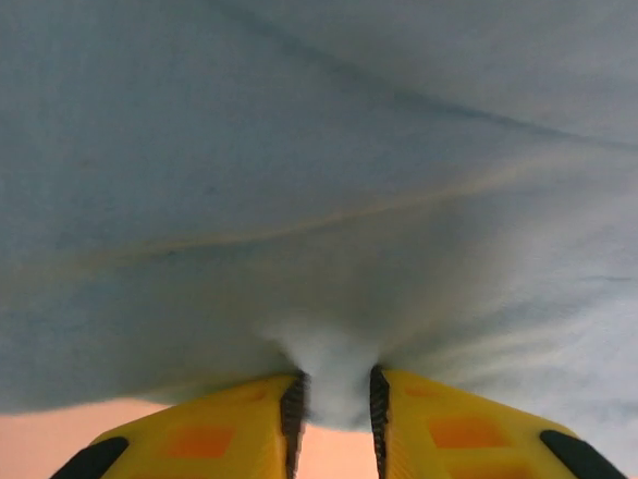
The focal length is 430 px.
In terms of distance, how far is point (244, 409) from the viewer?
73 millimetres

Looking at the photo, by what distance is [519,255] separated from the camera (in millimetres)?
75

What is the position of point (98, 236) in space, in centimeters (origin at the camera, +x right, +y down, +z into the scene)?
(-3.5, 0.0, 6.8)

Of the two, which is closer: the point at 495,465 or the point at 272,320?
the point at 495,465

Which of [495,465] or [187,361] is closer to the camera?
[495,465]

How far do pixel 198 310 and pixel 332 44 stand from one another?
50 mm

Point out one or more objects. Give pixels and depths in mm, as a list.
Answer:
- blue cloth [335, 379]: 89 mm

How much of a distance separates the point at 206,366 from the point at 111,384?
0.76 inches

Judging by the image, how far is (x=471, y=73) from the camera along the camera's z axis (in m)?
0.058

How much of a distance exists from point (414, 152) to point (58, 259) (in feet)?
0.193

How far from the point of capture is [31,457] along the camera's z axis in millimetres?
96

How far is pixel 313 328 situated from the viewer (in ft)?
0.266

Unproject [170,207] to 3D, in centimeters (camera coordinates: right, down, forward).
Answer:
(-2.3, -0.5, 6.5)

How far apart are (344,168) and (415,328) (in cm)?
3.7

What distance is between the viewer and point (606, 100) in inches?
2.42

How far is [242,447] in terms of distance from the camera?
0.062 metres

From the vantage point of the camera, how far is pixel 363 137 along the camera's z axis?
0.202 feet
